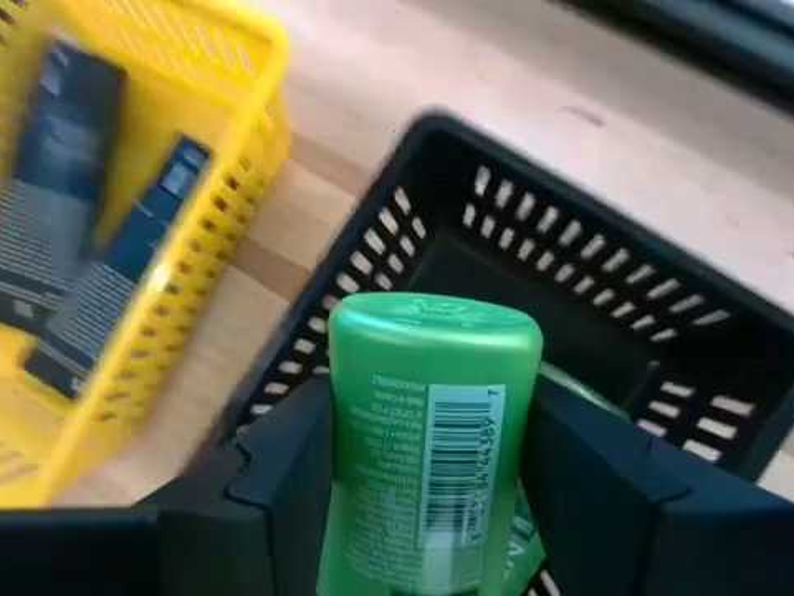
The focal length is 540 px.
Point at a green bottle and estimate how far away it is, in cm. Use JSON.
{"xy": [432, 355], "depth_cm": 8.2}
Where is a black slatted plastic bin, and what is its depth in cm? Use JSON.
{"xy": [470, 225], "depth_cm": 17.1}
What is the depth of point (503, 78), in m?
0.187
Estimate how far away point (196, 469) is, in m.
0.066
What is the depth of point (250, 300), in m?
0.190
